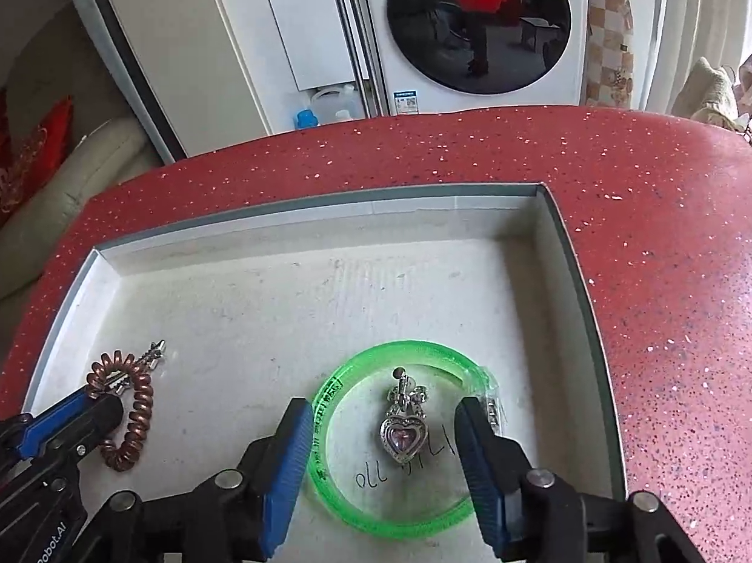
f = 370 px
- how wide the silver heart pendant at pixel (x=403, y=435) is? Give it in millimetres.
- 18 mm.
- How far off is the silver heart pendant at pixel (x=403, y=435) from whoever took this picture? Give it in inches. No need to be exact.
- 5 in.
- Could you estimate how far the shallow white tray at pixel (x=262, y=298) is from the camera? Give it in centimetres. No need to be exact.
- 19 cm.
